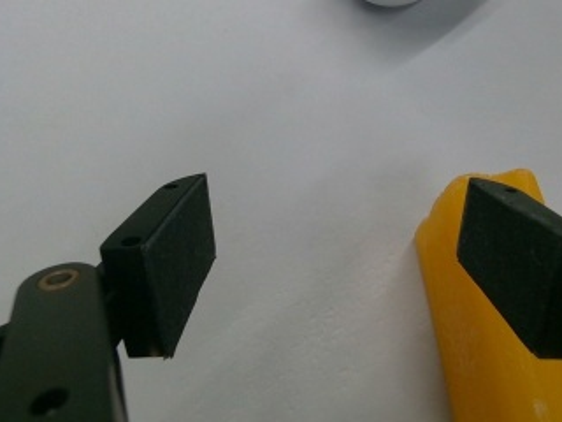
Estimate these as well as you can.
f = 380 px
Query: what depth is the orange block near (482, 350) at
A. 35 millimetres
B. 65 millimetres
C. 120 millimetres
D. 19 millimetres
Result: C. 120 millimetres
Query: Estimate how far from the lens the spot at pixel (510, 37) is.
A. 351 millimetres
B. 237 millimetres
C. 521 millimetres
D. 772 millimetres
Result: B. 237 millimetres
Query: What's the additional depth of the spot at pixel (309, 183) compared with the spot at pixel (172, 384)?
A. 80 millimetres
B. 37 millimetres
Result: B. 37 millimetres
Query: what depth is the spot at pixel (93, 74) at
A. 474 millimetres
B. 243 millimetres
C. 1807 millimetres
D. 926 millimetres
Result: B. 243 millimetres
